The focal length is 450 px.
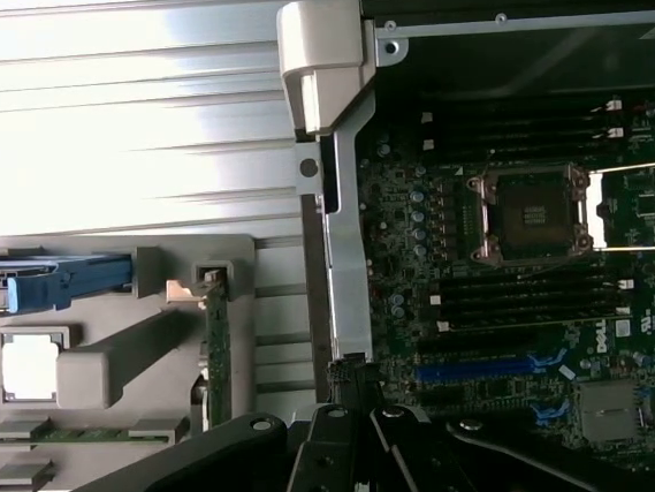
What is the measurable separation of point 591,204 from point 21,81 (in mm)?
464

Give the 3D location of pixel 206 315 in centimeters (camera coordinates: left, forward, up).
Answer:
(7.6, 28.5, -4.4)

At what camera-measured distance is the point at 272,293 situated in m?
0.37

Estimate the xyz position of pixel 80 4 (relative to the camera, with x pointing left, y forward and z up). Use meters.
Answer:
(0.201, 0.365, 0.196)

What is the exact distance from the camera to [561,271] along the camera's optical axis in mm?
352

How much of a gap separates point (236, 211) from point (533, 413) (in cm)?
28.7

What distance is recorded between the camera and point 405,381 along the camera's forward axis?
35.5 centimetres

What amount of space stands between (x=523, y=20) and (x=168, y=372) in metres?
0.34

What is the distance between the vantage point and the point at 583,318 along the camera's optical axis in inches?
13.81

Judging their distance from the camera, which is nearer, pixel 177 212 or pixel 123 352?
pixel 123 352

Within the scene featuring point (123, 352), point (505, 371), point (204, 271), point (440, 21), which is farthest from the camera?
point (505, 371)

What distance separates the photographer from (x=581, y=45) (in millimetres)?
256

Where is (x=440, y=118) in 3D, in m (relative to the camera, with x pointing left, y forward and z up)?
(-0.085, 0.342, 0.097)

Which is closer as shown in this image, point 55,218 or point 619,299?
point 619,299

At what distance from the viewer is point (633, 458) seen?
0.36 meters

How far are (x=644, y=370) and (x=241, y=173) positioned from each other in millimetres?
360

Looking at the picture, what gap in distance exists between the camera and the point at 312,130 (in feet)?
0.69

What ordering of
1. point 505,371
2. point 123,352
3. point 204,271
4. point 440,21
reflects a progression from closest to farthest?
point 440,21 → point 123,352 → point 204,271 → point 505,371

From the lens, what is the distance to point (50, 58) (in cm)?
36.8

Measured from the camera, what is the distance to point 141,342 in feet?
0.93

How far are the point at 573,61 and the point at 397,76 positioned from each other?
4.36 inches

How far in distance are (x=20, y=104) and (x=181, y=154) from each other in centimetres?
13.9

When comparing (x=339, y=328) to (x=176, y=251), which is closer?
(x=339, y=328)
